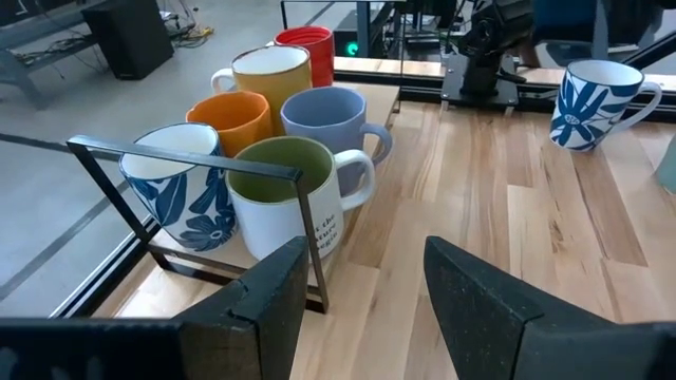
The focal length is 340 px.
(1) If a person looks straight into the lens, is the blue-patterned white mug at (602, 84) on their right side relative to the orange mug at (233, 111)?
Solution: no
(2) If you walked around to the far side and faced the camera, would the orange mug at (233, 111) be on your left or right relative to the blue-patterned white mug at (602, 84)?
Solution: right
